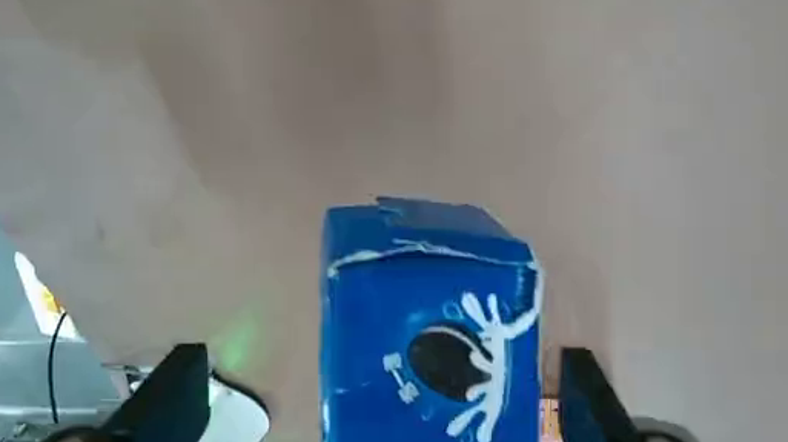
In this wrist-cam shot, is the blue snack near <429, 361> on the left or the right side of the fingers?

right

